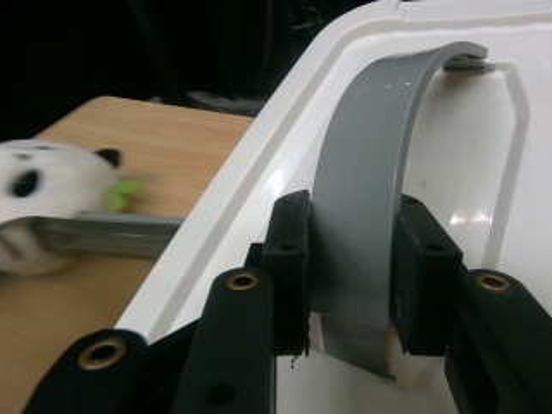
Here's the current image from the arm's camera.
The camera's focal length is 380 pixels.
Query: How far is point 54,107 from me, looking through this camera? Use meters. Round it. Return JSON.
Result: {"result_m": 1.10}
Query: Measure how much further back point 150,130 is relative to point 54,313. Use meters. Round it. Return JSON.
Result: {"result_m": 0.20}
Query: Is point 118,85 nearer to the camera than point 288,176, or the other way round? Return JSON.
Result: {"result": "point 288,176"}
